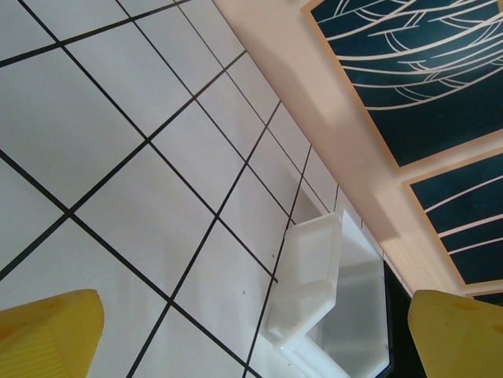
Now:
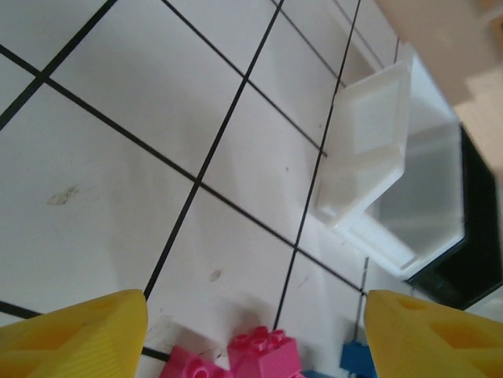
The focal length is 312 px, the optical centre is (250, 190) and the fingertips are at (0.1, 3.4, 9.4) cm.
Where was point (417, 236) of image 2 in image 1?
[352, 360]
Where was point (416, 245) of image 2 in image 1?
[351, 369]
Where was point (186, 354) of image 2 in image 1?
out of view
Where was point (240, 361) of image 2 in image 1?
out of view
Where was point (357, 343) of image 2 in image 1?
out of view
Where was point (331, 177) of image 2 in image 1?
[280, 302]
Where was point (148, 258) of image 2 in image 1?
[121, 369]
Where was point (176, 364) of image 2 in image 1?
out of view
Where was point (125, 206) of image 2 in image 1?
[110, 320]
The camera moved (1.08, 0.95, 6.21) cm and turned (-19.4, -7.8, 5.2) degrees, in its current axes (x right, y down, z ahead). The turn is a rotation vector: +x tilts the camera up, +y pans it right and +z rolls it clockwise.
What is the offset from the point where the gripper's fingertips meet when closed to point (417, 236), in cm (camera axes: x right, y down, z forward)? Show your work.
Match in image 1: (352, 360)
Lens distortion: small
Without the rotation = (352, 360) rotated by (19.4, 7.8, -5.2) degrees = (397, 235)
Disparity in x = 397 - 417 = -20 px
Pixels from centre = 397 - 250 = 147 px
Depth = (focal length · move right - pixels from centre · move ahead) / disparity = (312 · 1.08 - 147 · 6.21) / (-20) = (336.96 - 912.87) / (-20) = -575.91 / (-20) = 28.8 cm
Right of the camera ≈ 15.6 cm
Down from the camera ≈ 4.3 cm
Offset = (right, down, depth) - fingertips = (15.6, 4.3, 28.8) - (0.1, 3.4, 9.4) = (15.5, 0.9, 19.4) cm
Between the fingers? no
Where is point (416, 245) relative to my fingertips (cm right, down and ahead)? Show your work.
Match in image 1: (351, 369)
Lens distortion: small
Without the rotation = (351, 369) rotated by (19.4, 7.8, -5.2) degrees = (396, 243)
Disparity in x = 396 - 416 = -20 px
Pixels from centre = 396 - 250 = 146 px
Depth = (focal length · move right - pixels from centre · move ahead) / disparity = (312 · 1.08 - 146 · 6.21) / (-20) = (336.96 - 906.66) / (-20) = -569.7 / (-20) = 28.5 cm
Right of the camera ≈ 15.4 cm
Down from the camera ≈ 5.0 cm
Offset = (right, down, depth) - fingertips = (15.4, 5.0, 28.5) - (0.1, 3.4, 9.4) = (15.3, 1.6, 19.1) cm
Between the fingers? no
